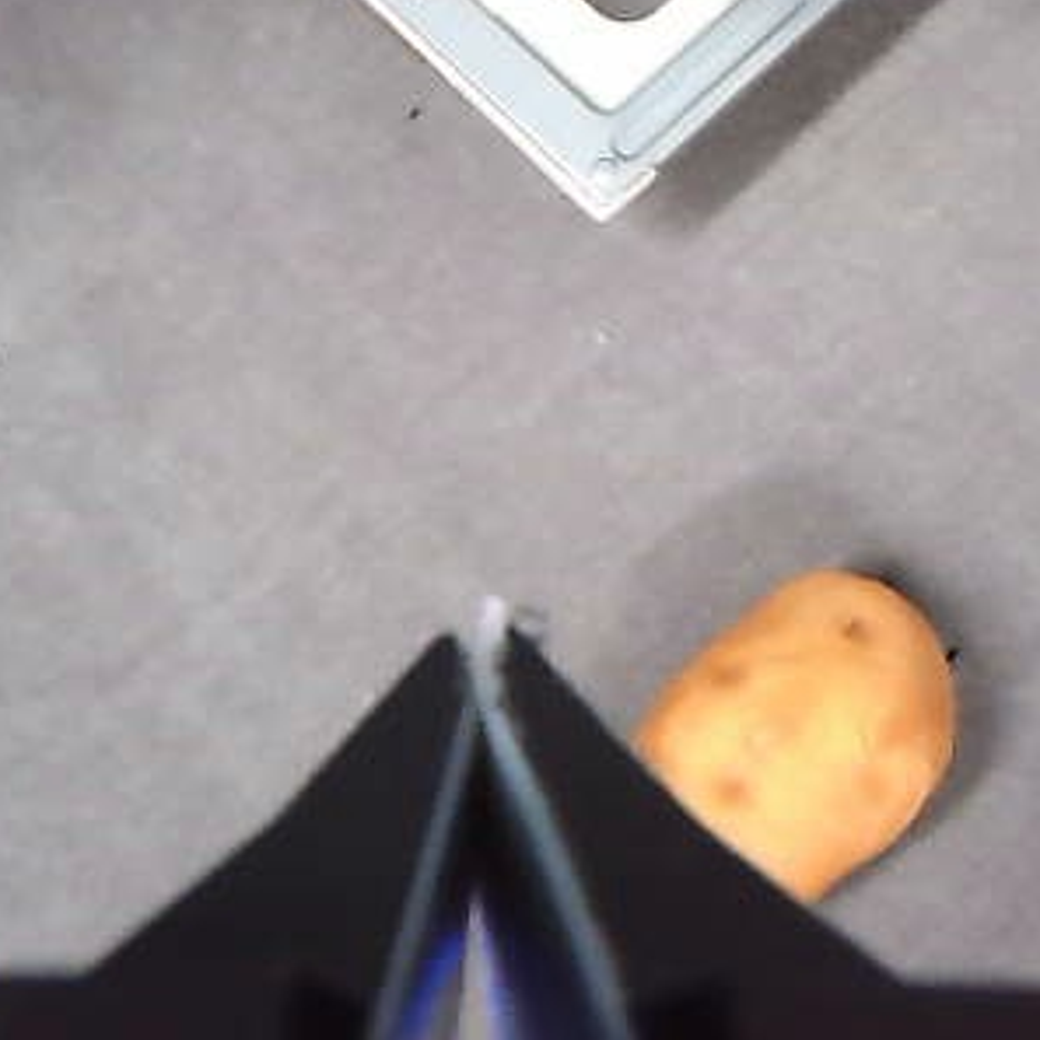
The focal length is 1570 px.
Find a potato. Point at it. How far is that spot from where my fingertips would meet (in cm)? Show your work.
Where the fingertips would meet: pixel (484, 669), depth ≈ 13.4 cm
Potato: pixel (800, 730), depth ≈ 36.0 cm
Forward = object depth - fingertip depth = 36.0 - 13.4 = 22.6 cm
Right of the fingertips ≈ 7.2 cm
Down from the fingertips ≈ 5.8 cm
Distance = sqrt(forward^2 + right^2 + down^2) = sqrt(22.6^2 + 7.2^2 + 5.8^2) = 24.4 cm
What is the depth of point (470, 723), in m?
0.112
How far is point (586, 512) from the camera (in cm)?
43.6
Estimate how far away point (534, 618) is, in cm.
43.0
